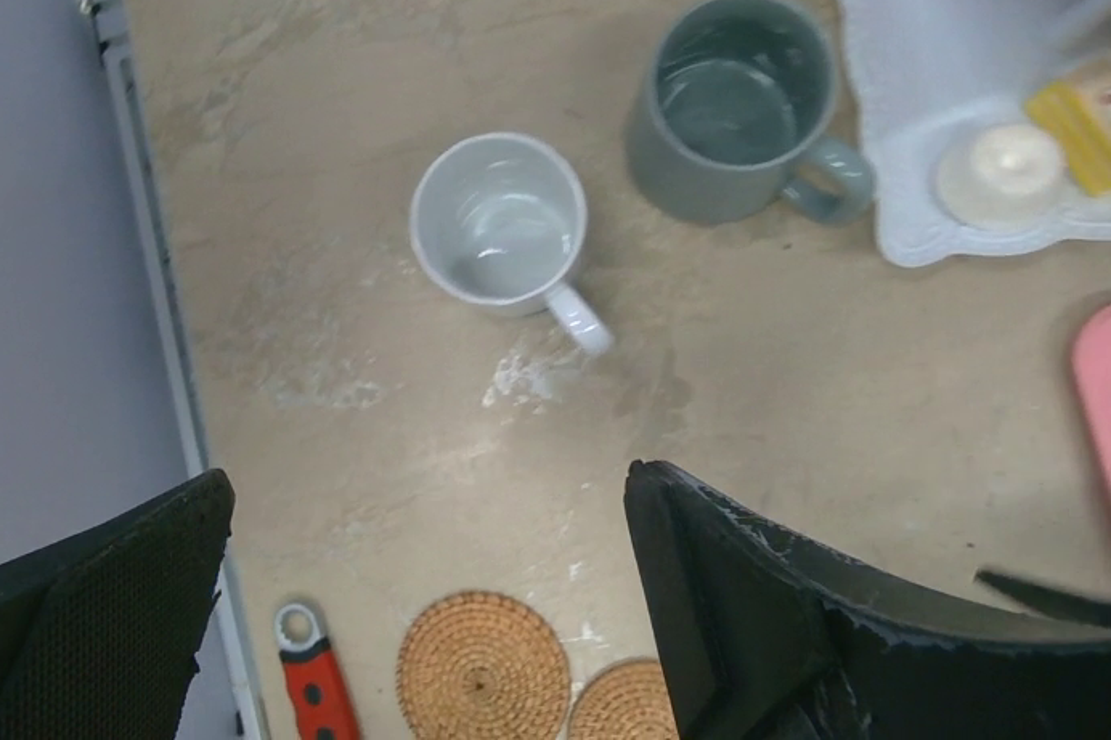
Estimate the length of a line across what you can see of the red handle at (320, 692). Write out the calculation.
True span ≈ 3.5 cm
Opposite edges: (292, 701), (346, 686)
Span in the image = sqrt((346 - 292)^2 + (701 - 686)^2) = 56 px
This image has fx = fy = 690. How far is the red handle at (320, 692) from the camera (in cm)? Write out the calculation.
Depth = focal length * true span / span in the image = 690 * 3.5 / 56 = 43.1 cm
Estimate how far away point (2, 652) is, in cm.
7.4
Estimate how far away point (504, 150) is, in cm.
35.6
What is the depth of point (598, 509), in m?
0.416
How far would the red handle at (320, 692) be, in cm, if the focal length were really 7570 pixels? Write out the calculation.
Depth = focal length * true span / span in the image = 7570 * 3.5 / 56 = 473.1 cm
